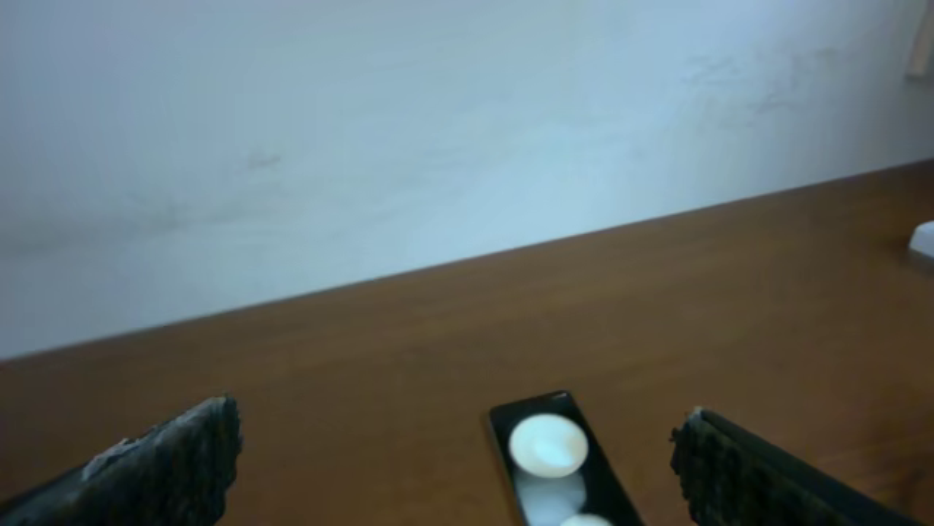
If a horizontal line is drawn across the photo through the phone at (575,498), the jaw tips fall above it.
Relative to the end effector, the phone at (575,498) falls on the right.
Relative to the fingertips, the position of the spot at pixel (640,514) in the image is lower.
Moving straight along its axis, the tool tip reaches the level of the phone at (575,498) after 14.1 cm.
